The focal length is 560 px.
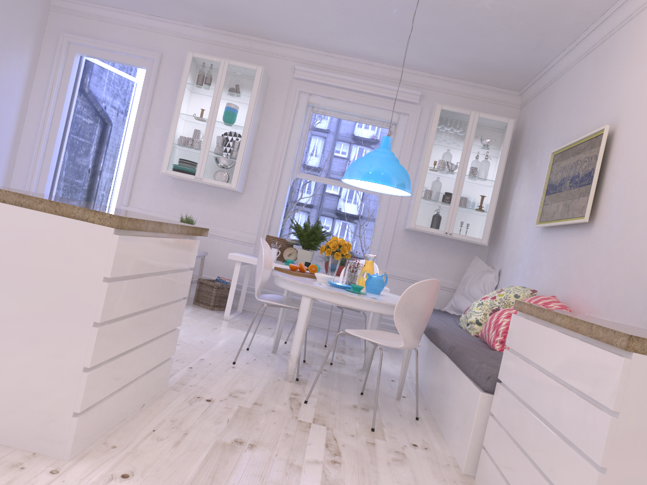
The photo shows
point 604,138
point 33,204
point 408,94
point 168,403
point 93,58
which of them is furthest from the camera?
point 93,58

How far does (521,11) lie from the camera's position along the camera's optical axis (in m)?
4.22

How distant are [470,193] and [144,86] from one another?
12.3ft

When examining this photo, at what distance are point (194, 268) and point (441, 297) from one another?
2.72m

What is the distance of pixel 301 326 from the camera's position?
353cm

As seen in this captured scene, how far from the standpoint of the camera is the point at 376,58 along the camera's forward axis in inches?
233

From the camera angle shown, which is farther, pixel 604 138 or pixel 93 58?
pixel 93 58

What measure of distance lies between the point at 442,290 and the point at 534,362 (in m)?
3.95

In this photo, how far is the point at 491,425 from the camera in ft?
8.15

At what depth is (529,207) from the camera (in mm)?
4978

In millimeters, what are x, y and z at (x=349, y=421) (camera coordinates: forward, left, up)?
(2999, -140, -959)

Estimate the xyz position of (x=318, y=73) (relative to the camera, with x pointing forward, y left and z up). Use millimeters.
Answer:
(6032, 51, 1820)

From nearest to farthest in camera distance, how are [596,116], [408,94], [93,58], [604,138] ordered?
[604,138]
[596,116]
[408,94]
[93,58]

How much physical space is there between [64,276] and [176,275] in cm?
77

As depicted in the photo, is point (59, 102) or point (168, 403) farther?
point (59, 102)

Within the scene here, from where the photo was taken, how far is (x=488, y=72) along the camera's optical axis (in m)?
5.61

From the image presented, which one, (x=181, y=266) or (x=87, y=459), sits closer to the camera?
(x=87, y=459)

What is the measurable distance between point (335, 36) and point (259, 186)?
1.76m

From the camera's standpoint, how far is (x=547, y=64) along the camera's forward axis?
5.10 meters

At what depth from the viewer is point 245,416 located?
271cm

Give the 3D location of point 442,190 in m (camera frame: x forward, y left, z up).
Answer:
(5.68, -1.21, 0.53)

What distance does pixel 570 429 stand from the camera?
1.74 meters

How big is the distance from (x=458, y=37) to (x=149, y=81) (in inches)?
134
